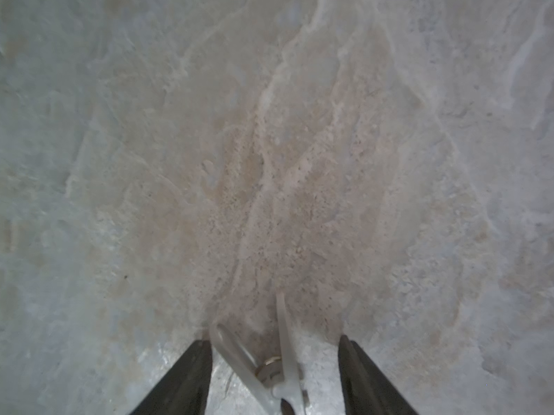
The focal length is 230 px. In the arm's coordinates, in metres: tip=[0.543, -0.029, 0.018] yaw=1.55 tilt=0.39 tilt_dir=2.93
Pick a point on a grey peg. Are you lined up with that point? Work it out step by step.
Grey peg: at (285, 344)
Spot straight below the gripper: (278, 346)
Error right in the image ≈ 0.003 m
Error up in the image ≈ 0.001 m
Image right, in the arm's axes = (cos(yaw), sin(yaw)) = (cos(1.55), sin(1.55)) = (0.021, 1.000)
Image up, in the arm's axes = (-sin(yaw), cos(yaw)) = (-1.000, 0.021)
Move = error right · image right + error up · image up = 0.003 · (0.021, 1.000) + 0.001 · (-1.000, 0.021) = (-0.001, 0.003) m
Target = tip + move = (0.543, -0.029) + (-0.001, 0.003) = (0.542, -0.026) m
Length of the move = √((-0.001)² + 0.003²) = 0.003 m
Lined up (within 0.02 m)? 0.003 < 0.02, so yes
